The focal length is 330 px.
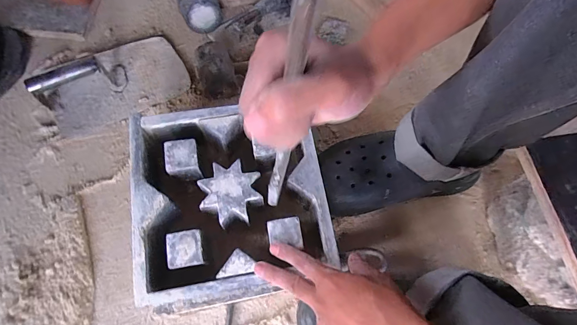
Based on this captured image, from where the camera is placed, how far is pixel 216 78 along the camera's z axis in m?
0.540

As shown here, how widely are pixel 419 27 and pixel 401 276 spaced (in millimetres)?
369

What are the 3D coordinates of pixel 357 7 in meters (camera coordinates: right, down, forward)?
(0.145, -0.325, 0.696)

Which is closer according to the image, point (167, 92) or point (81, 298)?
point (81, 298)

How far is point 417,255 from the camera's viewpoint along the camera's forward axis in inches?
20.05

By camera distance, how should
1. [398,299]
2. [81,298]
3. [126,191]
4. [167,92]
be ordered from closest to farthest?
[398,299], [81,298], [126,191], [167,92]

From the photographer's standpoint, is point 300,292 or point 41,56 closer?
point 300,292

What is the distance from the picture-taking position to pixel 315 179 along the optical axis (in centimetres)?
41.3

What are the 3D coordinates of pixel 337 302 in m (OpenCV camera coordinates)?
(0.044, 0.124, 0.295)

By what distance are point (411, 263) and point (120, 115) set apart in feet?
1.731

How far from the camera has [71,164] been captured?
0.530 m

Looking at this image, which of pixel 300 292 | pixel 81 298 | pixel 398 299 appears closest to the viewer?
pixel 398 299

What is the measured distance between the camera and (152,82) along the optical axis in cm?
58.5

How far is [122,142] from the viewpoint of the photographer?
0.549m

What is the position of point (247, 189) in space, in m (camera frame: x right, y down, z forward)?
(-0.050, 0.033, 0.404)

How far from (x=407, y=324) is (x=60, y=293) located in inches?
18.22

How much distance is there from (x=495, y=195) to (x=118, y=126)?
0.630 metres

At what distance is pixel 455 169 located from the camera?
15.55 inches

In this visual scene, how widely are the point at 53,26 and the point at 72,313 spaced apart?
0.488 meters

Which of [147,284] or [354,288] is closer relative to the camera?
[354,288]

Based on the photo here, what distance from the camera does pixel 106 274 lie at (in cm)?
48.3

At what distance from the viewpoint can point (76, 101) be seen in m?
0.560

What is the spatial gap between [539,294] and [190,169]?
0.529m
